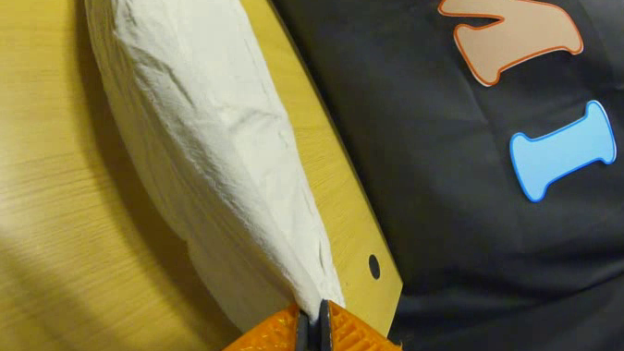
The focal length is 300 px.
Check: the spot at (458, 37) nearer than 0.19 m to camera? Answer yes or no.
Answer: No.
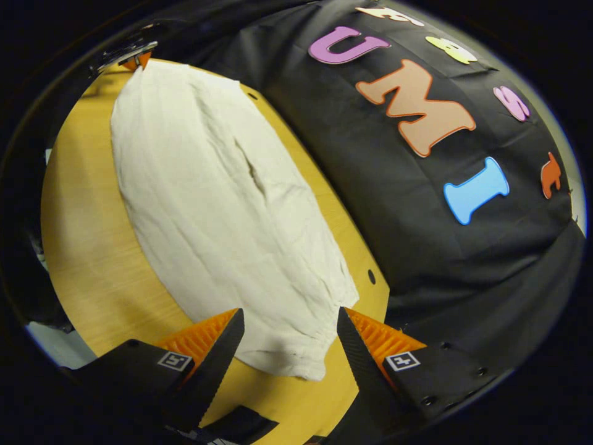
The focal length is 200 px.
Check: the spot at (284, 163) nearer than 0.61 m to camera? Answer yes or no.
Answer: Yes.
